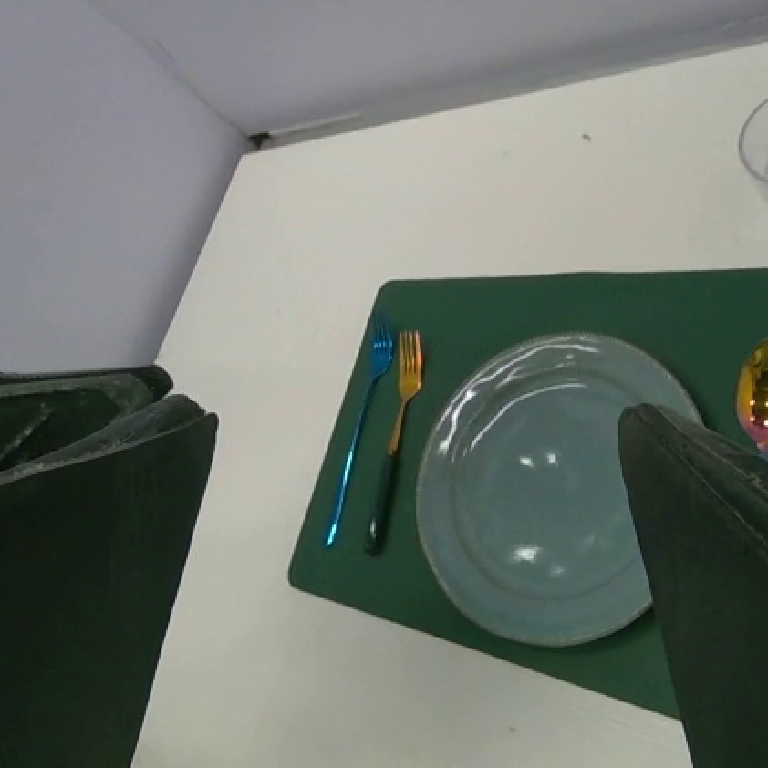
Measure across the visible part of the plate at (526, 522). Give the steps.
Real span: about 22.0 cm
Edge pixels: (507, 638), (589, 335)
Apparent span = sqrt((589 - 507)^2 + (638 - 335)^2) = 314 px
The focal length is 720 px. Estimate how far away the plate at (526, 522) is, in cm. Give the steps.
Depth = focal length * real span / apparent span = 720 * 22.0 / 314 = 50.4 cm
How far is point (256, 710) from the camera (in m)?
0.573
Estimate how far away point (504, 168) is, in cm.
69.7
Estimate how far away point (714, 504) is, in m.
0.102
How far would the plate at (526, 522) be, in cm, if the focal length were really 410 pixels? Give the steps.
Depth = focal length * real span / apparent span = 410 * 22.0 / 314 = 28.7 cm
